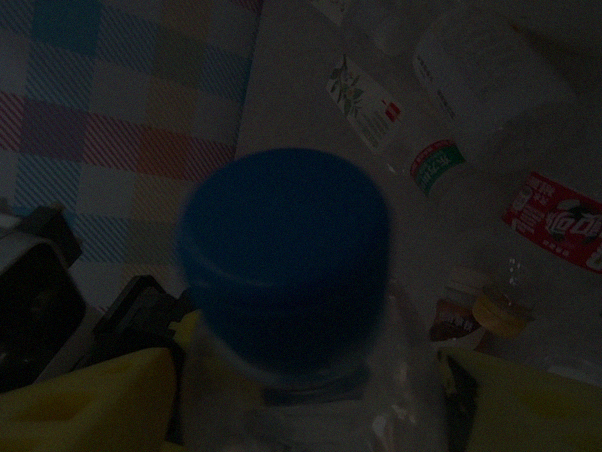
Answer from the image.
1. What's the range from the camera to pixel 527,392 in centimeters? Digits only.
6.8
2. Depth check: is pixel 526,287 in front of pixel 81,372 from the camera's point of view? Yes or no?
no
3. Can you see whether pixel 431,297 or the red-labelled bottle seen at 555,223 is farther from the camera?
pixel 431,297
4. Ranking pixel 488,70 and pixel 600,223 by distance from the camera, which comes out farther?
pixel 488,70
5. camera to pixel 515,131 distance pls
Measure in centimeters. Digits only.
20.7
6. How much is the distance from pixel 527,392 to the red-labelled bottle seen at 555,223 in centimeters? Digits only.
14.5
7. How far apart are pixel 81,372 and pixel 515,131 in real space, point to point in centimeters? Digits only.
22.9
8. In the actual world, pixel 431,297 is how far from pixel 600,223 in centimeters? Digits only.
15.2
